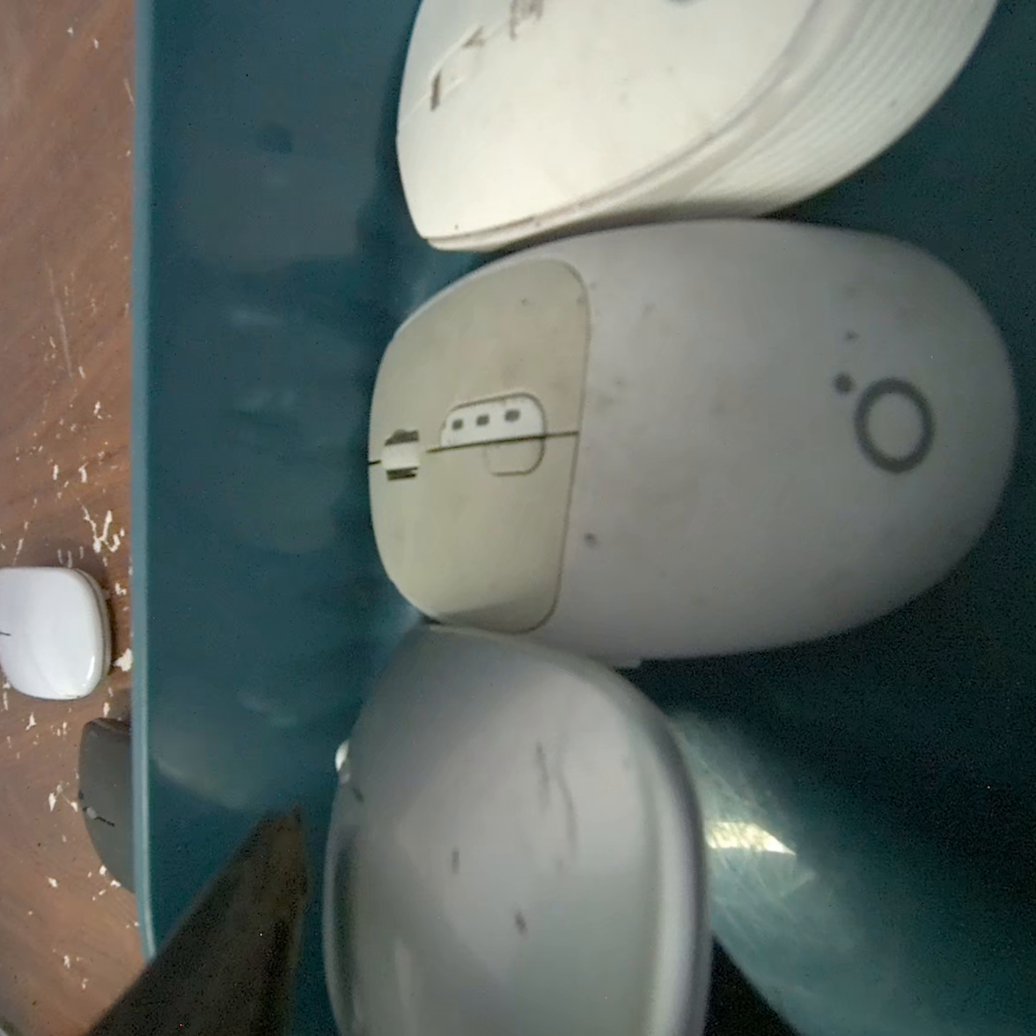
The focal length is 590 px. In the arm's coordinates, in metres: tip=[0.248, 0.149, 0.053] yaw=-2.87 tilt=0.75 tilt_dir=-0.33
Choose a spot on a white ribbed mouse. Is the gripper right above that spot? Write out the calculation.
White ribbed mouse: pixel (638, 111)
Spot straight below the gripper: (559, 750)
Gap right in the image ≈ 0.024 m
Gap up in the image ≈ 0.105 m
Image right, in the arm's axes = (cos(yaw), sin(yaw)) = (cos(-2.87), sin(-2.87)) = (-0.963, -0.268)
Image up, in the arm's axes = (-sin(yaw), cos(yaw)) = (0.268, -0.963)
Move = gap right × image right + gap up × image up = 0.024 × (-0.963, -0.268) + 0.105 × (0.268, -0.963) = (0.005, -0.108) m
New position = tip + move = (0.248, 0.149) + (0.005, -0.108) = (0.253, 0.041) m
Distance to move = √(0.005² + (-0.108)²) = 0.108 m
Lined up (within 0.02 m)? 0.108 ≥ 0.02, so no
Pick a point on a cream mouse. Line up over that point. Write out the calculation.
Cream mouse: pixel (728, 438)
Spot straight below the gripper: (559, 750)
Gap right in the image ≈ 0.039 m
Gap up in the image ≈ 0.062 m
Image right, in the arm's axes = (cos(yaw), sin(yaw)) = (cos(-2.87), sin(-2.87)) = (-0.963, -0.268)
Image up, in the arm's axes = (-sin(yaw), cos(yaw)) = (0.268, -0.963)
Move = gap right × image right + gap up × image up = 0.039 × (-0.963, -0.268) + 0.062 × (0.268, -0.963) = (-0.021, -0.070) m
New position = tip + move = (0.248, 0.149) + (-0.021, -0.070) = (0.227, 0.079) m
Distance to move = √((-0.021)² + (-0.070)²) = 0.073 m
Lined up already (within 0.02 m)? 0.073 ≥ 0.02, so no
